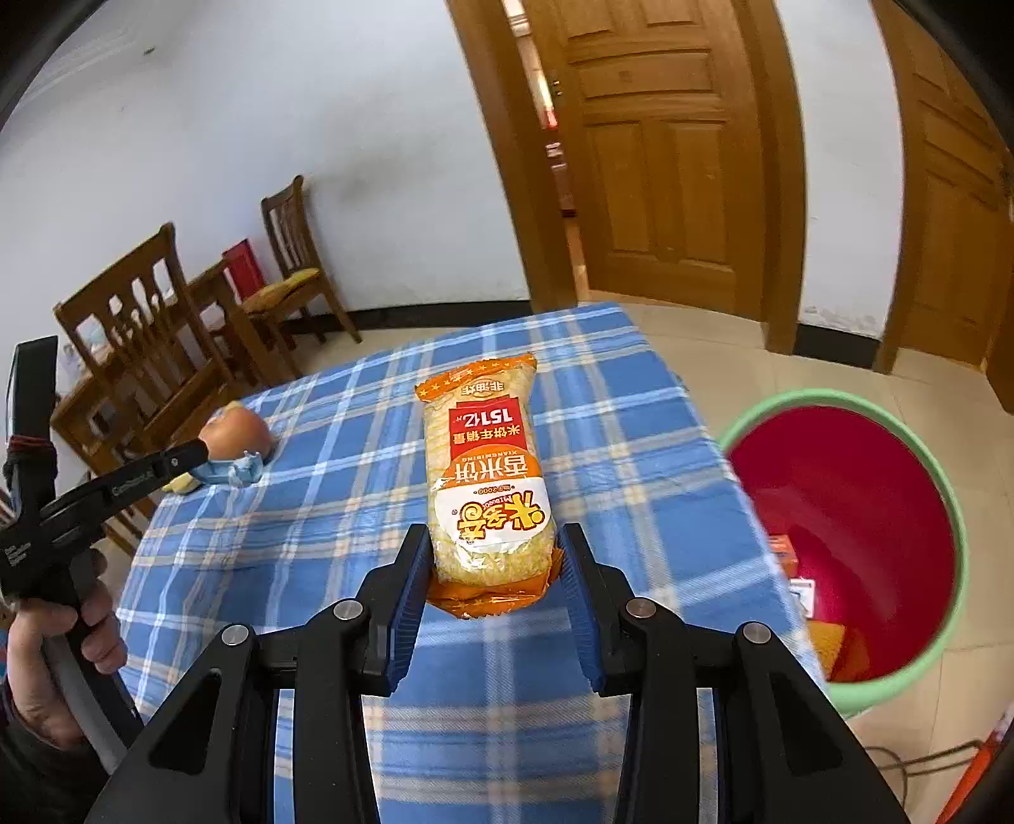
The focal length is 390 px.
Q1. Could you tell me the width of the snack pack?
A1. 1.4 inches

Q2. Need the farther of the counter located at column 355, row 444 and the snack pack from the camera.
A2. the counter

